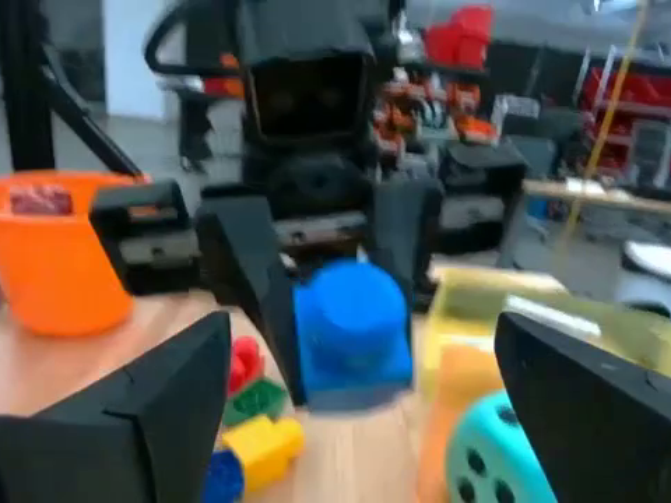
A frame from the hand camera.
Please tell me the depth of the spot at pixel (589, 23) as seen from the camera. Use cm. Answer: 411.7 cm
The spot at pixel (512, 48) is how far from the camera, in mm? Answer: 3981 mm
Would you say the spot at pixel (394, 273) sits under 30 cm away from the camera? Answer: yes
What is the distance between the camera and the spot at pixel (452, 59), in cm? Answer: 194.5 cm
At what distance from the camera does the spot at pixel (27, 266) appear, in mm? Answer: 378 mm
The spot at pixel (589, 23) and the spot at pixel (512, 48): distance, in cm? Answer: 80.7 cm
